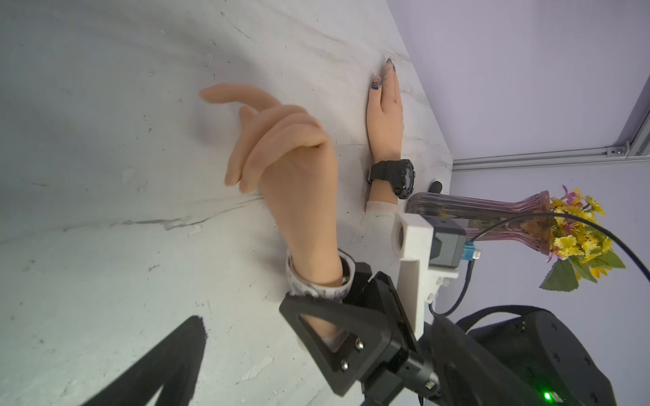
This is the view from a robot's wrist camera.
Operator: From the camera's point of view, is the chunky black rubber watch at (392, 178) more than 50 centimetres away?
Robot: no
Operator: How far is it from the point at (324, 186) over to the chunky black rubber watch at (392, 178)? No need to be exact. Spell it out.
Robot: twenty centimetres
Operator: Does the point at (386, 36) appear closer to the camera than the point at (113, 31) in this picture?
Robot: no
